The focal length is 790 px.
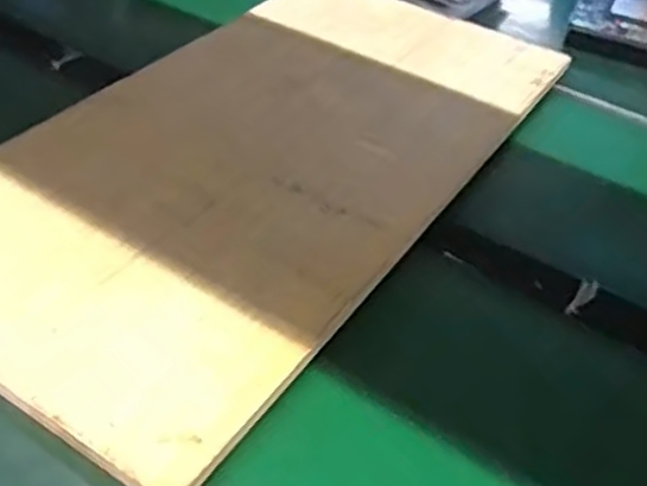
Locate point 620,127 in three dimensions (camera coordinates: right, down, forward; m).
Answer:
(0.330, -0.130, 0.918)

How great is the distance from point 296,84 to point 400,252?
246 millimetres

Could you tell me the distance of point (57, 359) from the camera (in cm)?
50.9

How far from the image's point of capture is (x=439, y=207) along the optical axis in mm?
691

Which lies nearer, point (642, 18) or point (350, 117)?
point (350, 117)

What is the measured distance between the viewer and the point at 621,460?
57.1 cm

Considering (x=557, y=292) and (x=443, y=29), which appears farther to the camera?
(x=443, y=29)

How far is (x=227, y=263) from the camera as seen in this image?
60.4cm

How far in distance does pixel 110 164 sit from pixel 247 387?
0.851ft

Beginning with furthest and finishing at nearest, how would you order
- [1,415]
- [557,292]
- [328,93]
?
[328,93] → [557,292] → [1,415]

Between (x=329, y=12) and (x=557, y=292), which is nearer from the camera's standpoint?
(x=557, y=292)

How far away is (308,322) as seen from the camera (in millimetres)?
563

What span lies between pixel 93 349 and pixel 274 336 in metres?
0.123

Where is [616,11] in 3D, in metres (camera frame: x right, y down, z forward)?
(0.374, -0.298, 1.052)

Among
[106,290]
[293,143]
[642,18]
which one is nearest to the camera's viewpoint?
[106,290]

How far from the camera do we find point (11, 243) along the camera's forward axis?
576 mm

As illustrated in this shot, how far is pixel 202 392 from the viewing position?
501mm

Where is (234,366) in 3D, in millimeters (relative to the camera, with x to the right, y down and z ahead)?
(-59, 81, 519)

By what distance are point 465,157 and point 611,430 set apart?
0.275m

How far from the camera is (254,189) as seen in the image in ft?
2.197

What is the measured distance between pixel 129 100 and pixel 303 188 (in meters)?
0.196

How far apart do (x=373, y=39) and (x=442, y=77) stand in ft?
0.378

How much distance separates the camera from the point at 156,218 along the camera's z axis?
24.74 inches
